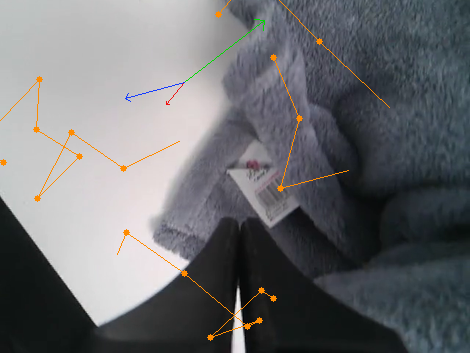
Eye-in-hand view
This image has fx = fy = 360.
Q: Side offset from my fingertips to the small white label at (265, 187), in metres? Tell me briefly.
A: 0.017 m to the right, roughly.
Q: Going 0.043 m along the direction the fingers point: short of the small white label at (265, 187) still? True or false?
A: true
